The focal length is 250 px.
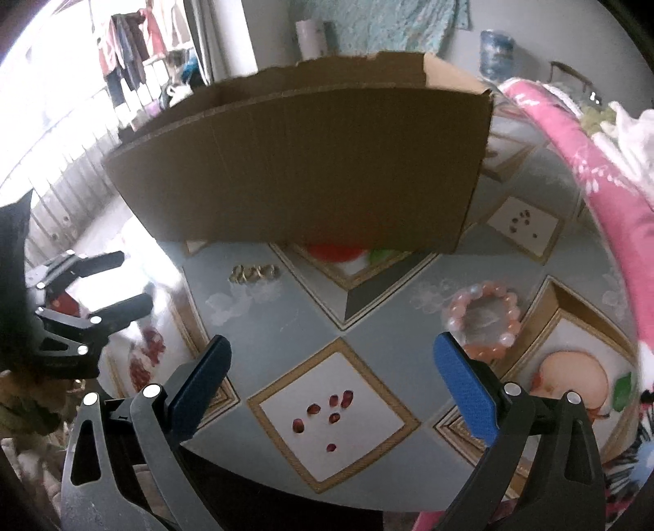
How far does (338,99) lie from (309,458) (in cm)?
17.2

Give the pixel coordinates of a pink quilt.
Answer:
(581, 163)

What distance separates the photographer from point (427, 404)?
11.1 cm

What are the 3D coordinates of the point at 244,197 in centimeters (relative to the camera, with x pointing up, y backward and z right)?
(4.7, -15.4, -5.9)

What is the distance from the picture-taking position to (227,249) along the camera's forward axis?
0.655 feet

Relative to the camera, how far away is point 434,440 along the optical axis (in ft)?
0.322

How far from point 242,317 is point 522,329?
0.597 ft

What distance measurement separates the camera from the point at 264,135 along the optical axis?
0.112 m

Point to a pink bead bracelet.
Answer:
(487, 319)

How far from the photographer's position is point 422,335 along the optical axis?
134 mm

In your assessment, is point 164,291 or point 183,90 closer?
point 164,291

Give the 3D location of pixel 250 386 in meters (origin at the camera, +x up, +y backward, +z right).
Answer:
(-0.069, -0.129, -0.049)

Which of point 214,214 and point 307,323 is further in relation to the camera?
point 214,214

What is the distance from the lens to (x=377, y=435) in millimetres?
105

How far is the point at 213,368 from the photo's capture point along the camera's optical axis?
0.284ft

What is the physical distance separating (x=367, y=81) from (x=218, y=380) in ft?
1.081

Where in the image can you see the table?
(286,327)

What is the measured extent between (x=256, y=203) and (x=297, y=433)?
143 millimetres

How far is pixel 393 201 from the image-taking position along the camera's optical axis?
0.137 m

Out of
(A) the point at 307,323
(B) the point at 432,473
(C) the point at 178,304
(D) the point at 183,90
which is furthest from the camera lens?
(D) the point at 183,90
